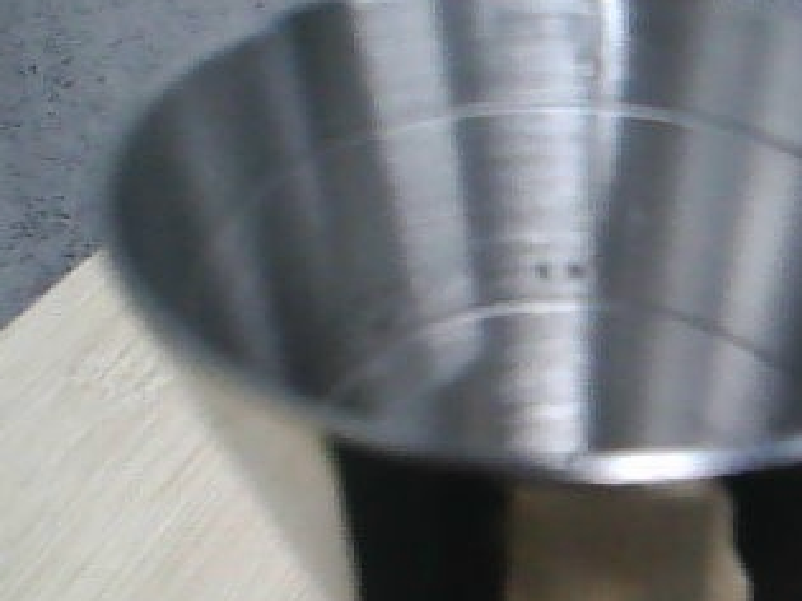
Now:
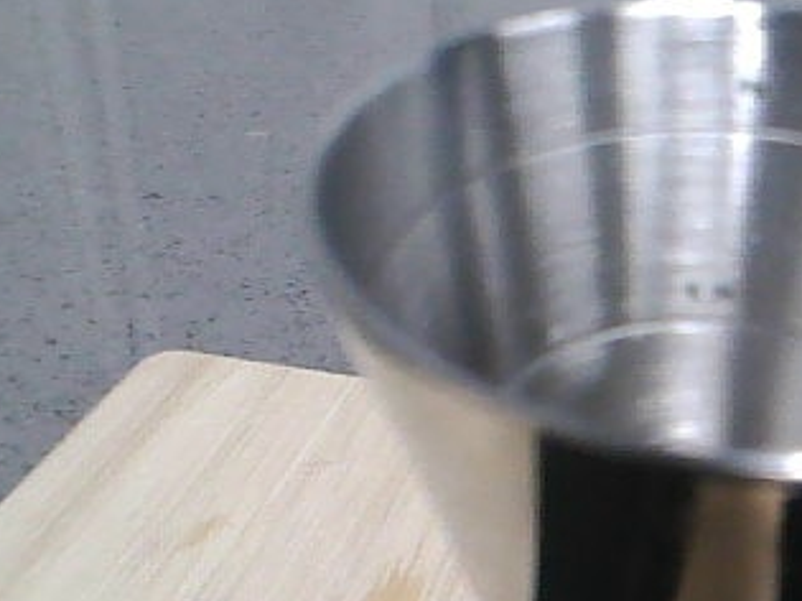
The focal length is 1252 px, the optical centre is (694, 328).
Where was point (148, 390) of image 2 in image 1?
hidden
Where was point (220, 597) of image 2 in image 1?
hidden
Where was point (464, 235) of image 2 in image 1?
moved
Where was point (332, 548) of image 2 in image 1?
hidden
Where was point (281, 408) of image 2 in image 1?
hidden
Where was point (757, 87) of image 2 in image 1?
moved
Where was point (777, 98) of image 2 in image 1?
moved
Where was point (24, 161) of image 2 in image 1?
out of view
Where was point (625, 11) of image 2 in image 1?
moved
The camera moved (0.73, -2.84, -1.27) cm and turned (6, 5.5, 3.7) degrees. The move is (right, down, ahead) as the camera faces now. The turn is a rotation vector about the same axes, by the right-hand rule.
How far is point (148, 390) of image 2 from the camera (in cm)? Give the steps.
Match in image 1: hidden, so can't triangulate
Depth ~ 30.6 cm
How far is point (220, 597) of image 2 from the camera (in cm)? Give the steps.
Match in image 1: hidden, so can't triangulate
Depth ~ 25.0 cm
